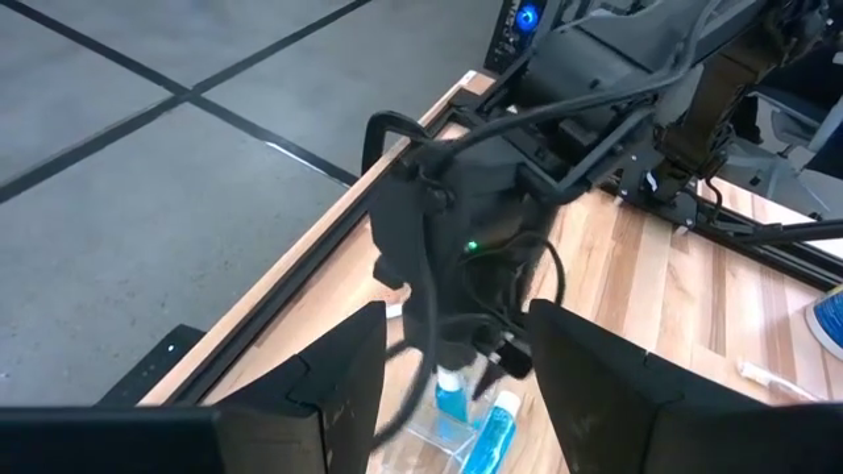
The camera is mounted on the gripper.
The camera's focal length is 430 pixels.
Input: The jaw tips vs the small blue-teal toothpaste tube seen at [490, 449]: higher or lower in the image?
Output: Higher.
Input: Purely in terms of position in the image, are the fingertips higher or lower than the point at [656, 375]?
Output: Higher.
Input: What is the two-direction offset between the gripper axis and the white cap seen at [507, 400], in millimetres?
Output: 73 mm right and 243 mm down.
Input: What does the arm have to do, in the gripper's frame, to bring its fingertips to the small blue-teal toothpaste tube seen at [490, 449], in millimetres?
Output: 51 mm right, 263 mm down and 210 mm forward.
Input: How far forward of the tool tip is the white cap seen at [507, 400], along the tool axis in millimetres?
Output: Around 253 mm.
